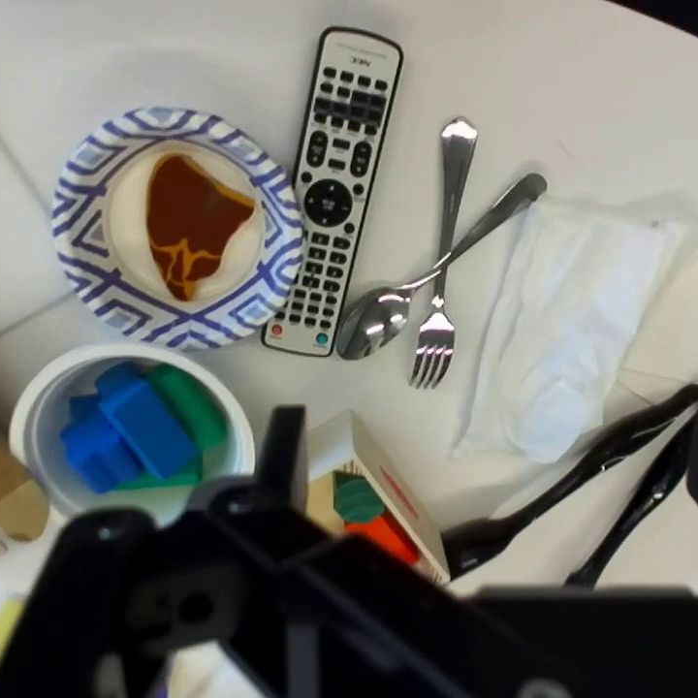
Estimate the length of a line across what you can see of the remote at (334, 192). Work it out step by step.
Physical size ≈ 4.7 cm
Edges: (295, 184), (369, 200)
Size in pixels = √((369 - 295)² + (200 - 184)²) = 76 px
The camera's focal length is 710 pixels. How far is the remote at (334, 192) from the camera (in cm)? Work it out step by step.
Depth = focal length × physical size / size in pixels = 710 × 4.7 / 76 = 43.9 cm
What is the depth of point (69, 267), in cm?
43.2
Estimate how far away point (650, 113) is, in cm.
45.7
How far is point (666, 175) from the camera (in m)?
0.473
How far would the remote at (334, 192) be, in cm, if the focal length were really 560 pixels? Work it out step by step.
Depth = focal length × physical size / size in pixels = 560 × 4.7 / 76 = 34.6 cm
